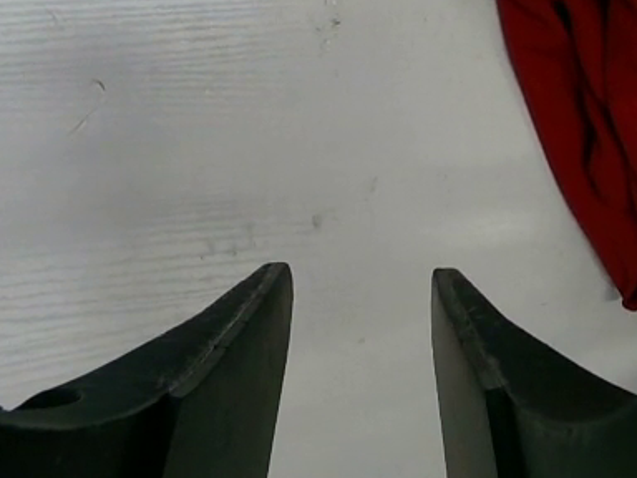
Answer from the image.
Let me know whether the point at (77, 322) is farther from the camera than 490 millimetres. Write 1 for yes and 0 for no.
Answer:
0
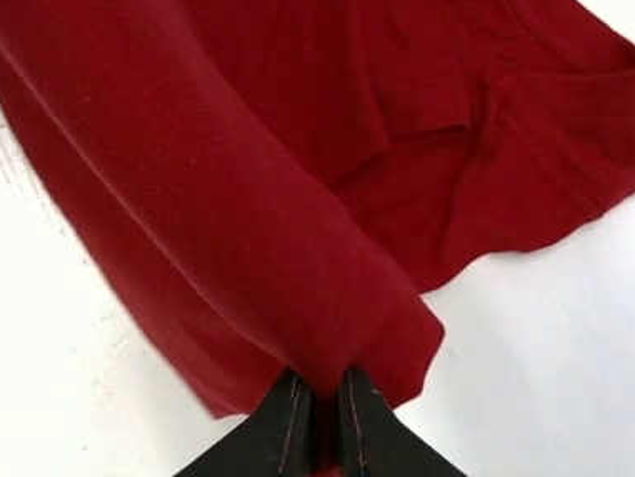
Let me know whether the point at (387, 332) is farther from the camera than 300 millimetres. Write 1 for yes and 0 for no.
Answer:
0
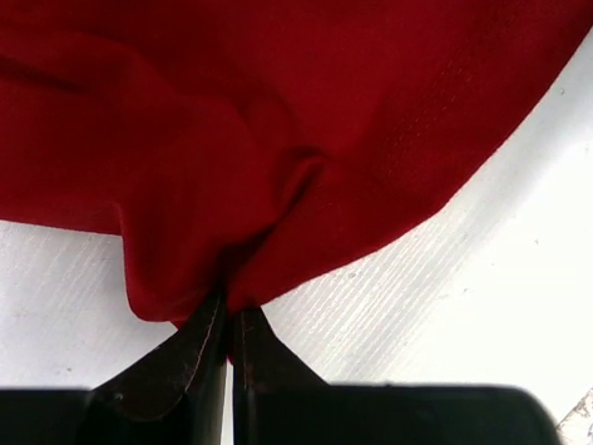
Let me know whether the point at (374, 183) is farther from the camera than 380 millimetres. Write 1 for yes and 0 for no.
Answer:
0
